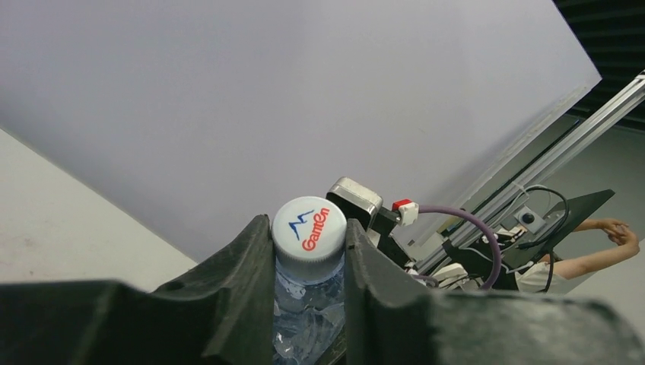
Estimate the camera's range to the spot at pixel [481, 109]. Measure in cm.
about 74.4 centimetres
Estimate the camera's range to the spot at pixel [482, 192]. Measure in cm.
about 82.5 centimetres
Estimate the camera's range to the spot at pixel [406, 188]. Measure in cm.
about 79.8 centimetres
Estimate the camera's range to the spot at pixel [131, 282]. Measure in cm.
about 56.2 centimetres
Estimate the camera's range to the spot at pixel [122, 200]. Measure in cm.
about 71.4 centimetres
Estimate the camera's range to the spot at pixel [105, 30]. Measure in cm.
about 60.6 centimetres
Where along the depth axis is the spot at pixel [346, 85], counting from the camera (cm)?
about 69.0 centimetres
How far would I have to move to get from the spot at pixel [481, 109] to the spot at pixel [122, 200] in a straight line (cm)?
about 82.6 centimetres
